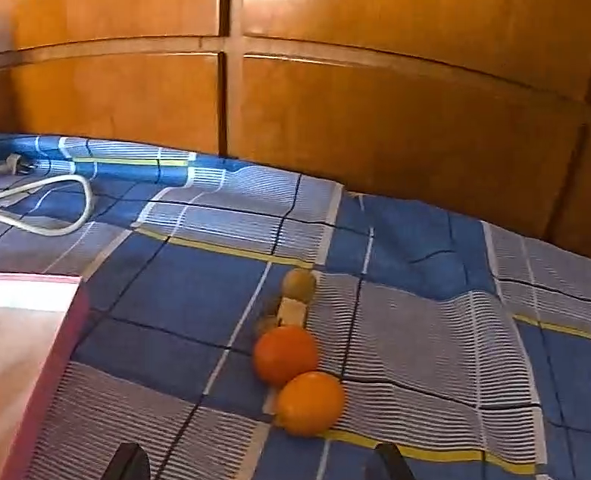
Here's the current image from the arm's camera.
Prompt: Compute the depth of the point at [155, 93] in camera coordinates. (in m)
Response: 0.503

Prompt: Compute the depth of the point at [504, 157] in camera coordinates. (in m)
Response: 0.465

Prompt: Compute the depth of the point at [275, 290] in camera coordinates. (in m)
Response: 0.359

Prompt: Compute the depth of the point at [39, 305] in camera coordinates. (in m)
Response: 0.299

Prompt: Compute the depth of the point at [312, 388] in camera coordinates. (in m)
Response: 0.244

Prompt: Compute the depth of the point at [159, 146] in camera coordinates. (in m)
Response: 0.533

